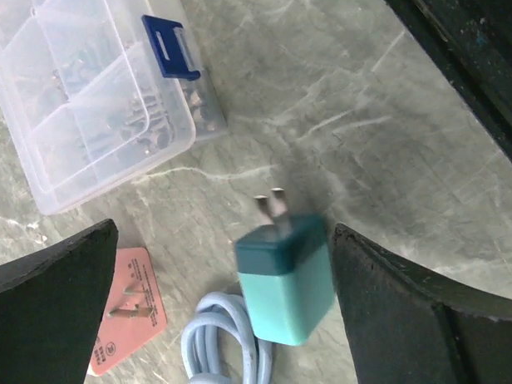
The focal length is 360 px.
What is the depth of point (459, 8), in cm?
12.2
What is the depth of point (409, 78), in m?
0.137
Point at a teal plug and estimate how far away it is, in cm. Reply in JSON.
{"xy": [283, 261], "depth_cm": 13.9}
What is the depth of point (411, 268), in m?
0.096
